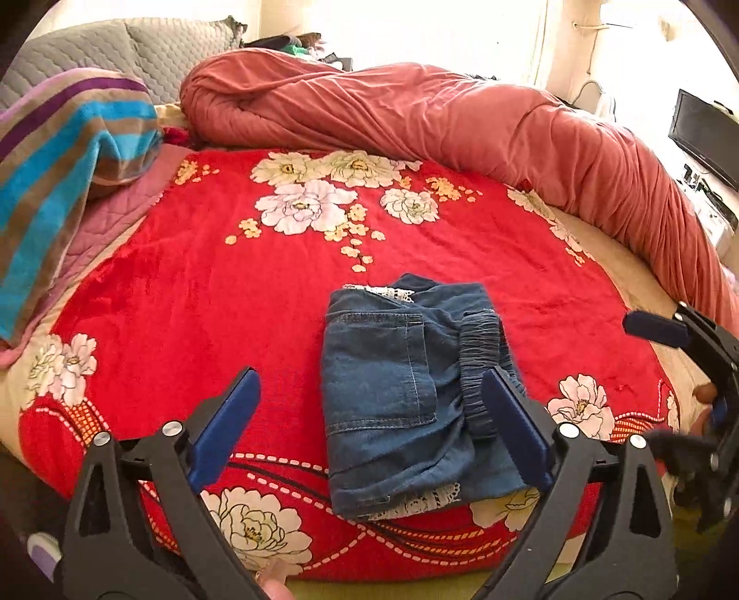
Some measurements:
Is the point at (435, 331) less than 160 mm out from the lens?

No

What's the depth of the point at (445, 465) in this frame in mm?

About 155 mm

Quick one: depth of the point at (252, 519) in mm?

About 147 mm

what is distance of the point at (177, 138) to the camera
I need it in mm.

About 542 mm

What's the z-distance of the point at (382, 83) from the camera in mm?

About 586 mm

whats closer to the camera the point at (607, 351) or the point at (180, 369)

The point at (180, 369)

